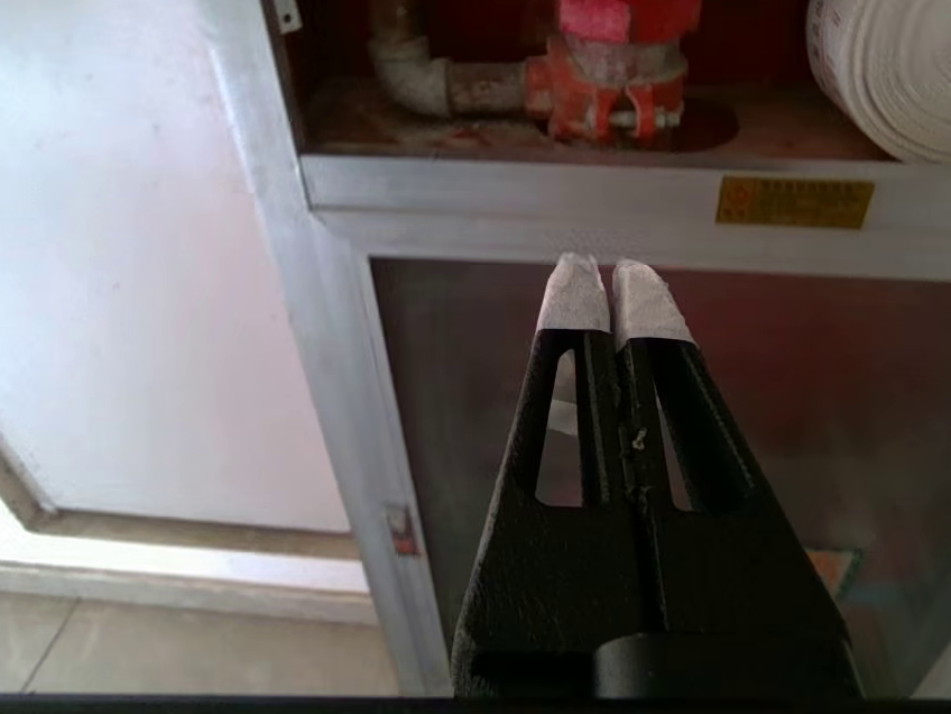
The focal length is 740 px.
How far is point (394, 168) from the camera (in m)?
0.471
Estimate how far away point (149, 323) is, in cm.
89.1
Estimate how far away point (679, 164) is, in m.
0.456
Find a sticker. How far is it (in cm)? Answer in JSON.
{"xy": [763, 201], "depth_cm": 45.7}
